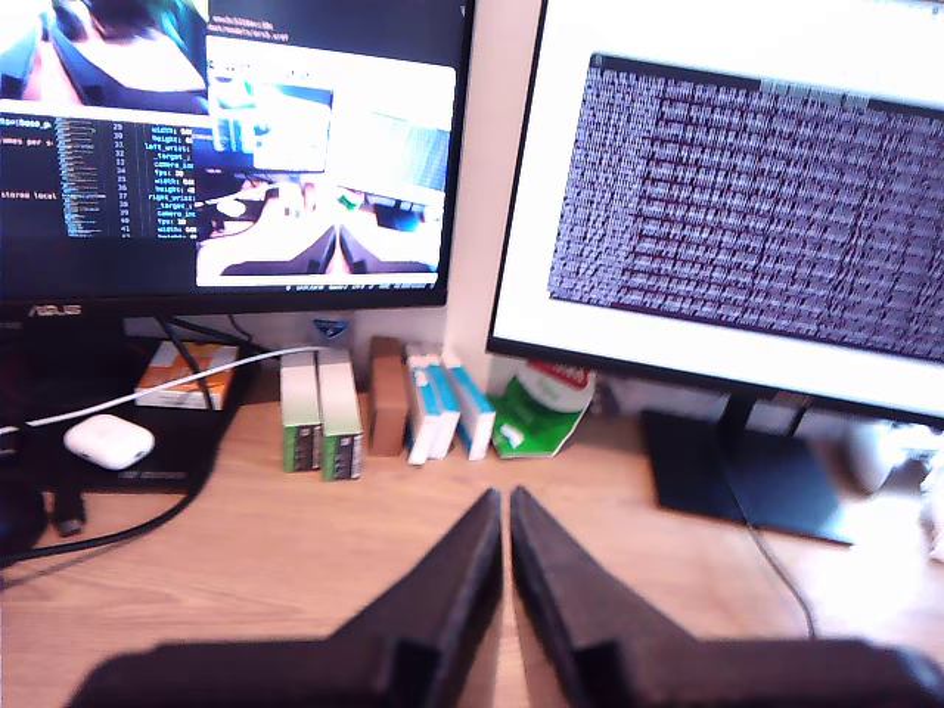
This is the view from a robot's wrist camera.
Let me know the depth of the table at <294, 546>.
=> 51.0 cm.
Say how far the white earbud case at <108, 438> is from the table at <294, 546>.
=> Roughly 18.1 cm in a straight line.
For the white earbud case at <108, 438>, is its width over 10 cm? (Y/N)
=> N
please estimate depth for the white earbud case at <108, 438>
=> 54.3 cm, roughly.
